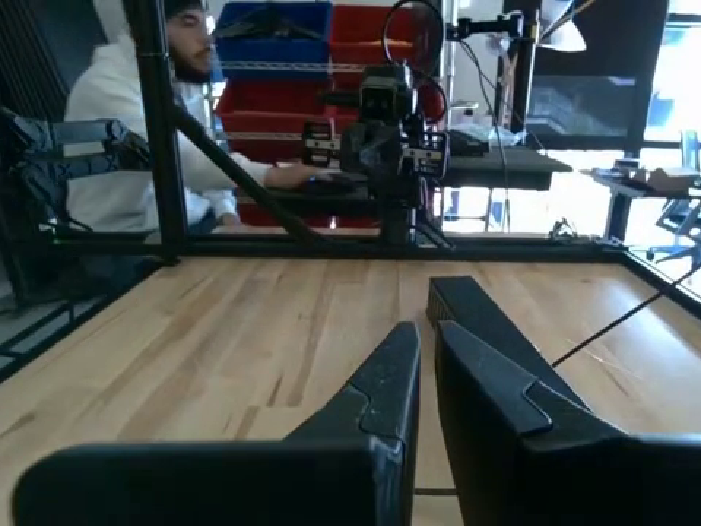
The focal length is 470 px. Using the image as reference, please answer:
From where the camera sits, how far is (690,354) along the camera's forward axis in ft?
1.47

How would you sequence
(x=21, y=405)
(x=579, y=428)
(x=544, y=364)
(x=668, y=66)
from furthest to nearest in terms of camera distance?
(x=668, y=66), (x=21, y=405), (x=544, y=364), (x=579, y=428)

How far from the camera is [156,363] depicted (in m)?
0.46

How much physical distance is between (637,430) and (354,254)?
0.47 m

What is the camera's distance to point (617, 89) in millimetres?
2992

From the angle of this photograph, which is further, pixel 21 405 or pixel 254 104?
pixel 254 104

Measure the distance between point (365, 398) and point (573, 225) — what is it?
0.86 meters

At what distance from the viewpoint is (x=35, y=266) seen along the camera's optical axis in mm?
2631

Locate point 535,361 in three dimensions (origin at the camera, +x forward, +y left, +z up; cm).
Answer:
(35.4, -14.3, -7.6)

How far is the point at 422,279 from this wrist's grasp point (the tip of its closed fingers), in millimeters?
544

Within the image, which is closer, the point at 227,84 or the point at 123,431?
the point at 123,431

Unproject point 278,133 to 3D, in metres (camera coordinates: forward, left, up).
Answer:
(2.272, 0.338, 0.612)

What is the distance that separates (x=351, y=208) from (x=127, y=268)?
1.562 ft

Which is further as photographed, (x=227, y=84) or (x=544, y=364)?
(x=227, y=84)

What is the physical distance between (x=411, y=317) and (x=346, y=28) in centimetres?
204.7

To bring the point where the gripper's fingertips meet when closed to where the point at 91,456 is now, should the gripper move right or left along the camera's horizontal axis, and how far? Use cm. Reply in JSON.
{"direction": "left", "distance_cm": 3.7}

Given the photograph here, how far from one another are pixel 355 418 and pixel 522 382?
2.8cm

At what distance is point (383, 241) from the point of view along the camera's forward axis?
0.75 m

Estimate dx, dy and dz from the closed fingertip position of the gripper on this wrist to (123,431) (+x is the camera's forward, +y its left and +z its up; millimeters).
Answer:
(259, 189, -108)

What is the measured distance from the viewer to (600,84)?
2.99 metres

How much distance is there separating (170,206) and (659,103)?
333.7cm

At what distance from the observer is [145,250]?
77.4 cm

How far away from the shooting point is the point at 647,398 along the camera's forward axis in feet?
1.27

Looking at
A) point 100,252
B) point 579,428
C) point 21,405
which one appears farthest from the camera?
point 100,252

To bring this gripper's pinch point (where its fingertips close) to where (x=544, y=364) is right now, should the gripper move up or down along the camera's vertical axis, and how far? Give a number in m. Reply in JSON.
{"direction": "down", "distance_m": 0.059}

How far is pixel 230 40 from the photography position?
2.30 metres

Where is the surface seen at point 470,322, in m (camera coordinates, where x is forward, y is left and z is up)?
(0.421, -0.110, -0.054)
